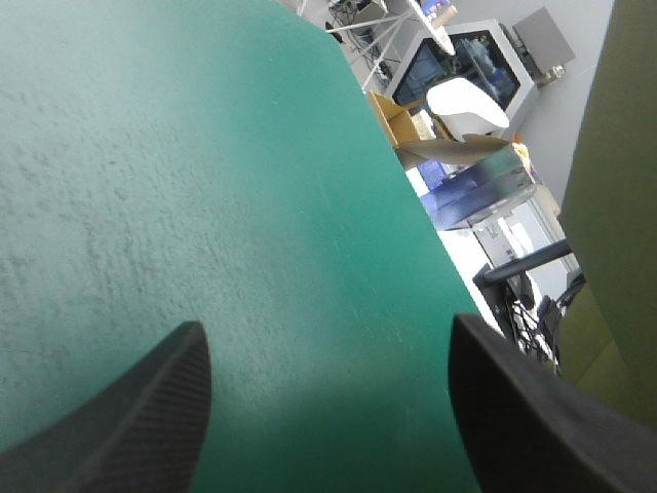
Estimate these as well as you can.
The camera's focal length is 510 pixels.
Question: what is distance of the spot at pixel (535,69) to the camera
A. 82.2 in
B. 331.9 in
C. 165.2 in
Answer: C.

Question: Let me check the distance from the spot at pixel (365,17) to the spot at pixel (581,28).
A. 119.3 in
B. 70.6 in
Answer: B.

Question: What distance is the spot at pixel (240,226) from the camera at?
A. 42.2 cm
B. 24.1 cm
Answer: A.

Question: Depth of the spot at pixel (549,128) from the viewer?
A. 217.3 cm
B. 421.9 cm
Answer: B.

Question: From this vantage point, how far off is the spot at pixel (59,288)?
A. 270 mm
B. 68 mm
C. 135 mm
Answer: A.

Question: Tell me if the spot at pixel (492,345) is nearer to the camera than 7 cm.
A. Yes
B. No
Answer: B.

